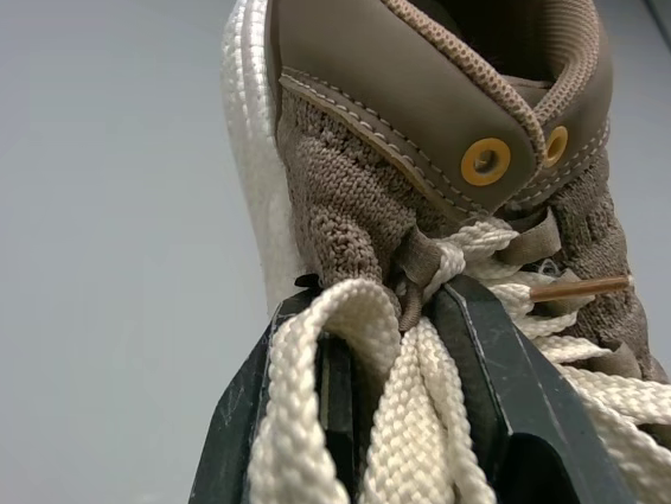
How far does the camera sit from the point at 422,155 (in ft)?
0.25

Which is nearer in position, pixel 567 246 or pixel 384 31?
pixel 384 31

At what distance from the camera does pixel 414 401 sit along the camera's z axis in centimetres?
6.9

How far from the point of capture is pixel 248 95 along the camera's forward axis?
113 mm

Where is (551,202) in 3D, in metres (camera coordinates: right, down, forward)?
(0.045, -0.010, 0.097)

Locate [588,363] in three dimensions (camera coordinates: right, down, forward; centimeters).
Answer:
(5.3, 2.3, 9.8)

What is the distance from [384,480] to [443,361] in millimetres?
21

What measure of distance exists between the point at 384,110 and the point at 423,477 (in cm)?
5.5

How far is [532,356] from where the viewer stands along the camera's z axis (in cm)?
6.6

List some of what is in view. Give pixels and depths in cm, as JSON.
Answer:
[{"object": "large tan shoe", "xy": [429, 108], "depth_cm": 7.5}]

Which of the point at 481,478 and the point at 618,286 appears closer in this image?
the point at 481,478

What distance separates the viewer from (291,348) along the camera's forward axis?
64mm

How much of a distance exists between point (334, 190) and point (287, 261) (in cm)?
2.9

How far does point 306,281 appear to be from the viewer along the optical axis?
8.8 centimetres

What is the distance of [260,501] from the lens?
0.188ft

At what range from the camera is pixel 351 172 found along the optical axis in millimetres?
79

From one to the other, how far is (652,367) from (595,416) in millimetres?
51
